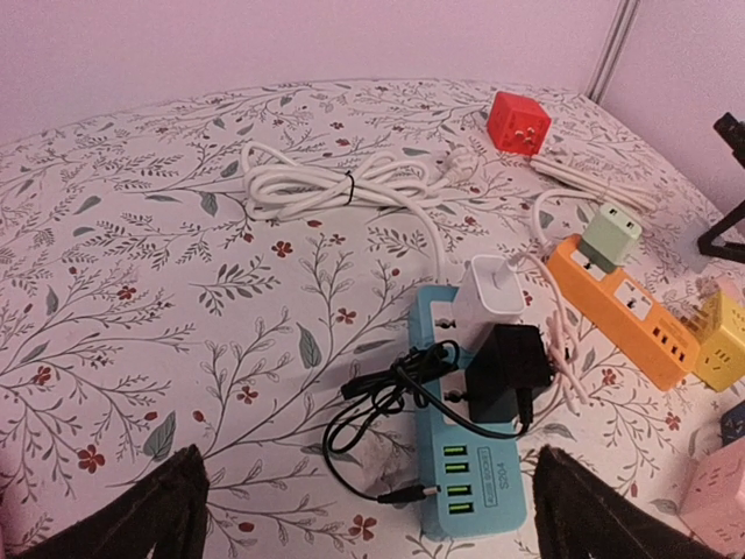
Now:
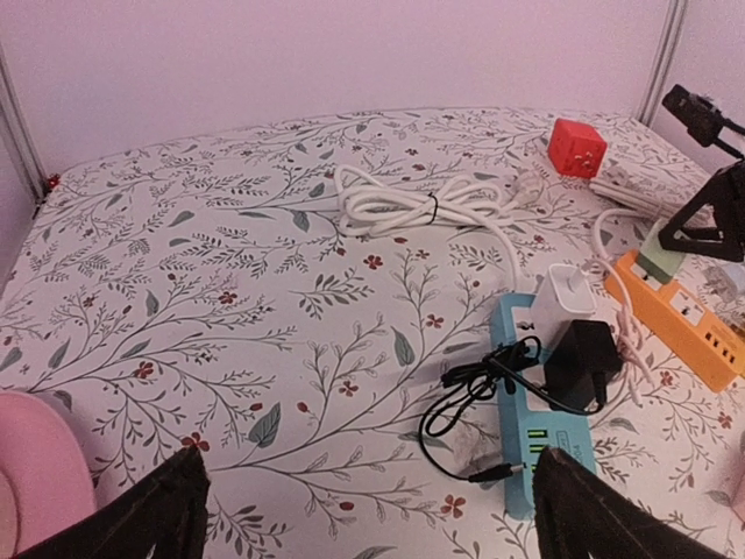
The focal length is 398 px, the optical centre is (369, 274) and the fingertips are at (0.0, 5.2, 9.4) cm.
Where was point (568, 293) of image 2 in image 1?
[492, 290]
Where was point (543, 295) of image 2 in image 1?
[466, 289]
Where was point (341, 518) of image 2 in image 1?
[241, 541]
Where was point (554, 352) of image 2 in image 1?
[477, 355]
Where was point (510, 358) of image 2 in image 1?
[422, 365]
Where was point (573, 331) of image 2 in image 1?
[495, 337]
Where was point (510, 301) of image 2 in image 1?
[429, 295]
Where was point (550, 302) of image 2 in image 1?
[472, 298]
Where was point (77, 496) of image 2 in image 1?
out of view
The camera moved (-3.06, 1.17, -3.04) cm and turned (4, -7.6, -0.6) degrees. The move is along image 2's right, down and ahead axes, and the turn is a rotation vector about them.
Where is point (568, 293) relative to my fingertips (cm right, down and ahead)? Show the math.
Same point in image 1: (492, 290)
Lens distortion: large, but it mostly cancels out here
With the camera's turn undone = (492, 290) rotated by (-4, 7.6, 0.6) degrees = (553, 321)
Parallax in y = 321 - 293 = 28 px
Pixels from centre = 321 - 274 = 47 px
Depth = (focal length * move down - pixels from centre * move ahead) / parallax = (398 * 1.17 - 47 * (-3.04)) / 28 = (465.66 - (-142.88)) / 28 = 608.54 / 28 = 21.7 cm
Right of the camera: about 11.8 cm
Down from the camera: about 1.1 cm
Offset = (right, down, depth) - fingertips = (11.8, 1.1, 21.7) - (0.0, 5.2, 9.4) = (11.8, -4.1, 12.3) cm
Between the fingers? no
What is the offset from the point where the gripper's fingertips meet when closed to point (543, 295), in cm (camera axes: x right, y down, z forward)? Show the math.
Same point in image 1: (466, 289)
Lens distortion: small
With the camera's turn undone = (466, 289) rotated by (-4, 7.6, 0.6) degrees = (525, 320)
Parallax in y = 320 - 295 = 25 px
Pixels from centre = 320 - 274 = 46 px
Depth = (focal length * move down - pixels from centre * move ahead) / parallax = (398 * 1.17 - 46 * (-3.04)) / 25 = (465.66 - (-139.84)) / 25 = 605.5 / 25 = 24.2 cm
Right of the camera: about 11.3 cm
Down from the camera: about 1.3 cm
Offset = (right, down, depth) - fingertips = (11.3, 1.3, 24.2) - (0.0, 5.2, 9.4) = (11.3, -3.9, 14.8) cm
Between the fingers? no
